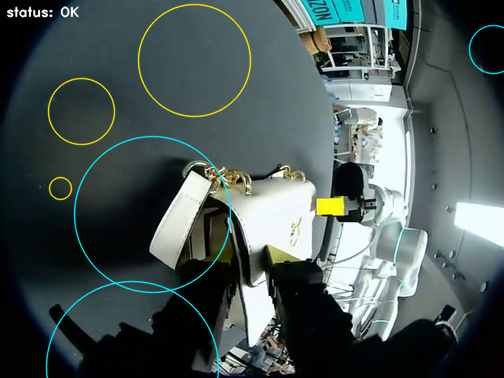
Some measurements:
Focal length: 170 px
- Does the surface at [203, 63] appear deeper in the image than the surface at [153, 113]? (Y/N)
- Y.
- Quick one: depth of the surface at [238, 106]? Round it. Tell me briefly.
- Looks like 6 inches.
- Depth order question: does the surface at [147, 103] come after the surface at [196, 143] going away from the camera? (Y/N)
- N.
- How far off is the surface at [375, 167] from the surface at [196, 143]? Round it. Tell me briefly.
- Straight line: 207 inches.
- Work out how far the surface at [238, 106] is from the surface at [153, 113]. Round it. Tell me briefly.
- I'd say 3 inches.
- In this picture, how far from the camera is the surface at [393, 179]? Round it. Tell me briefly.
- Around 138 inches.
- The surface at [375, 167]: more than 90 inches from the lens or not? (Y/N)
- Y.
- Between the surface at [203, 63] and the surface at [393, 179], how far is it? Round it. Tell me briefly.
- ~211 inches
